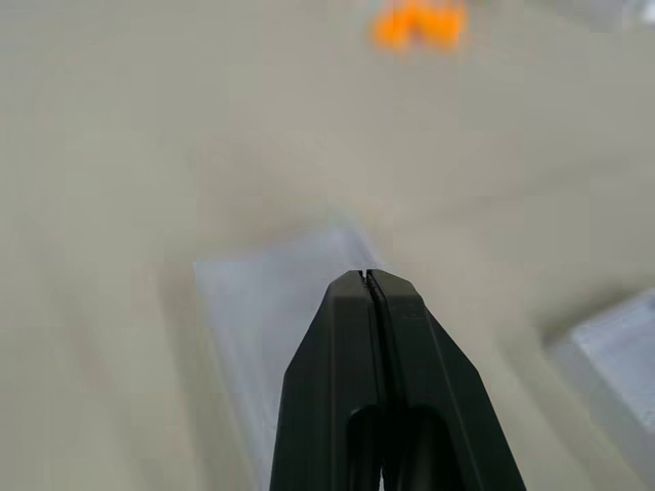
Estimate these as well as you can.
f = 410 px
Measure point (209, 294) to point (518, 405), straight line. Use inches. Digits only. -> 5.3
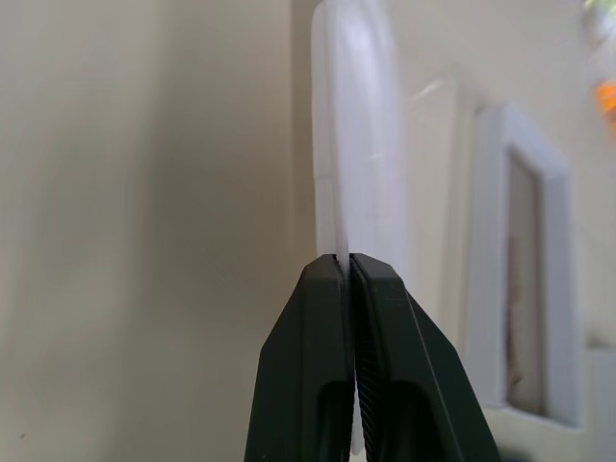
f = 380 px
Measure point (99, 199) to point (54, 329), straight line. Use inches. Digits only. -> 1.3
